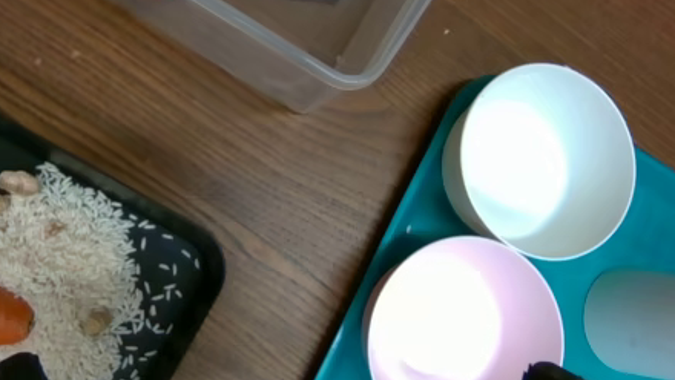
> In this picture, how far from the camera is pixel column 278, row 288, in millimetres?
307
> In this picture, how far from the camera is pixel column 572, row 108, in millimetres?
346
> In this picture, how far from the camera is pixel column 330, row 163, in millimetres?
326
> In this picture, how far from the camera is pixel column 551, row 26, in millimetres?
389
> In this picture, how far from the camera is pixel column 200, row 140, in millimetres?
302
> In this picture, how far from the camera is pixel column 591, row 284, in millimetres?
373
